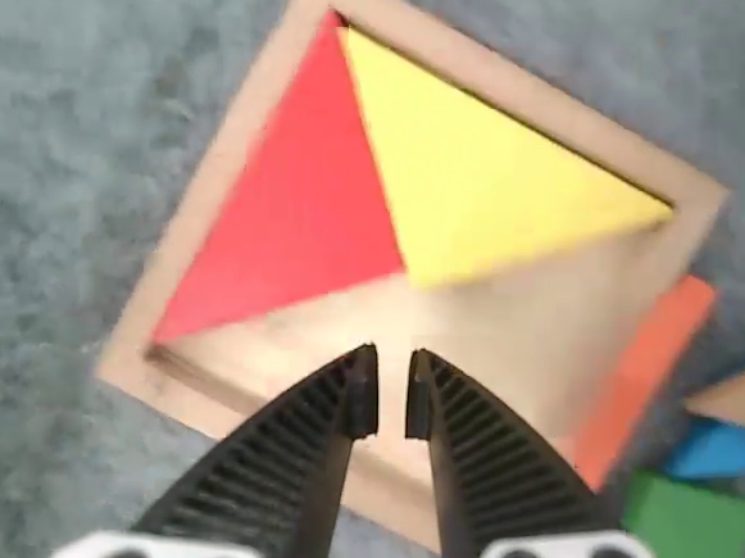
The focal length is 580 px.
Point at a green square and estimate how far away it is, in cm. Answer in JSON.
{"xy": [696, 529], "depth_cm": 15.8}
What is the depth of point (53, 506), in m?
0.167
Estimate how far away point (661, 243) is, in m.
0.148
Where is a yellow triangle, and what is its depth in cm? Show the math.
Pixel: (485, 195)
Edge pixels: (415, 282), (508, 116)
Span in pixels = √((508 − 415)² + (282 − 116)²) = 190 px
Real span ≈ 4.8 cm
Depth = focal length × real span ÷ span in pixels = 580 × 4.8 ÷ 190 = 14.7 cm
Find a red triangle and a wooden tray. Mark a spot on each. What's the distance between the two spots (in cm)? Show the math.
Red triangle: at (303, 231), depth ≈ 15.3 cm
Wooden tray: at (540, 330), depth ≈ 15.7 cm
Difference across the image ≈ 6.8 cm
Depth difference = 15.7 − 15.3 = 0.4 cm
Straight-line distance = √(difference across the image² + depth difference²) = √(6.8² + 0.4²) = 6.8 cm
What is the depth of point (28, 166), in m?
0.159
